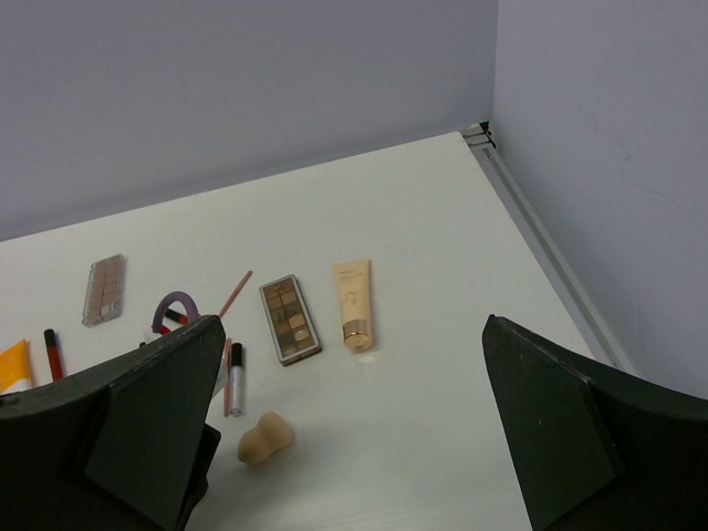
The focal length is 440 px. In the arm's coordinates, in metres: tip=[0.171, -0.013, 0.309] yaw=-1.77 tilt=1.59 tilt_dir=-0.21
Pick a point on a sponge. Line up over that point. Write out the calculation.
Sponge: at (267, 437)
Going straight down, the gripper lands at: (419, 524)
Error right in the picture ≈ -0.140 m
Error up in the picture ≈ 0.076 m
Picture right, in the arm's axes = (cos(yaw), sin(yaw)) = (cos(-1.77), sin(-1.77)) = (-0.198, -0.980)
Picture up, in the arm's axes = (-sin(yaw), cos(yaw)) = (0.980, -0.198)
Move = error right × picture right + error up × picture up = -0.140 × (-0.198, -0.980) + 0.076 × (0.980, -0.198) = (0.102, 0.122) m
New position = tip + move = (0.171, -0.013) + (0.102, 0.122) = (0.273, 0.109) m
Distance to move = √(0.102² + 0.122²) = 0.159 m
Lined up already (within 0.02 m)? 0.159 ≥ 0.02, so no
